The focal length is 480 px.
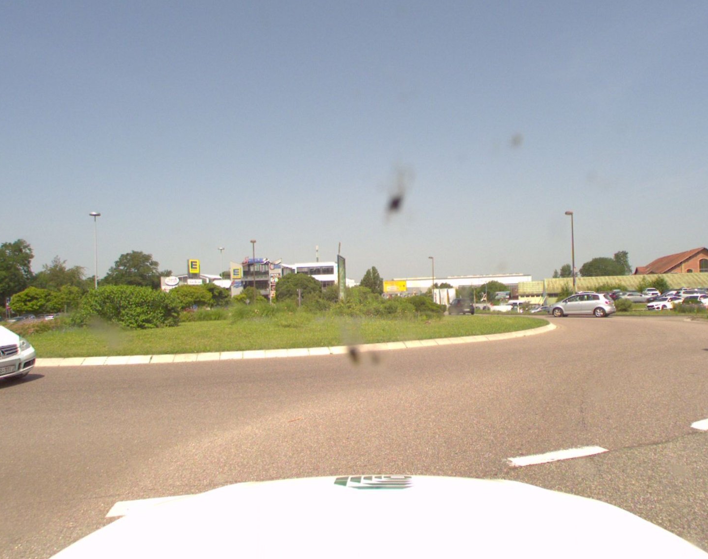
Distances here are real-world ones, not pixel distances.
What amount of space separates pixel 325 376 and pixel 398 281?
40.6 meters

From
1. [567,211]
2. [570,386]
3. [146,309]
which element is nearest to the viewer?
[570,386]

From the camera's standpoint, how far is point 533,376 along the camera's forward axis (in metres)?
8.07

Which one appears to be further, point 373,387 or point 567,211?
point 567,211

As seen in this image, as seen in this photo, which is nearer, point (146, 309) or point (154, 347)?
point (154, 347)

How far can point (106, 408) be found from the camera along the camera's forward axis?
264 inches

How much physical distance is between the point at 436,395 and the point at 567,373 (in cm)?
305

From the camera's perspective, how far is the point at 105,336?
1573 centimetres

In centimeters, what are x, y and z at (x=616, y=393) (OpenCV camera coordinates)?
(376, 161, 667)

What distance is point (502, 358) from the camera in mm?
9924

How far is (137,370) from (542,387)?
24.9 ft

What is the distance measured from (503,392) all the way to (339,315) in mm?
12293

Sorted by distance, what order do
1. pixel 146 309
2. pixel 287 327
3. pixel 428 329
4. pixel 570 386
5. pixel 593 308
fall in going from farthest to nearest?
pixel 593 308
pixel 146 309
pixel 287 327
pixel 428 329
pixel 570 386

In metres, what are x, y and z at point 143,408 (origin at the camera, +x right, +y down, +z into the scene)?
(-2.87, 1.75, 6.53)

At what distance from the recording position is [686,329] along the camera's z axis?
17.3 m

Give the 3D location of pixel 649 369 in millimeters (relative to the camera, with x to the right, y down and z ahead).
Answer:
(5414, 1629, 8501)

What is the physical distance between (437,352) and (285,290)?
4970 centimetres

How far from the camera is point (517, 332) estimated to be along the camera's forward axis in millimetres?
15168

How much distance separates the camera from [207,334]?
1486 centimetres

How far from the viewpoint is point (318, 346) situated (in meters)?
11.6

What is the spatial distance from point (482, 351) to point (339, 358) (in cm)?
348

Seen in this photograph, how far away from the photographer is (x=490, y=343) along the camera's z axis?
12765mm
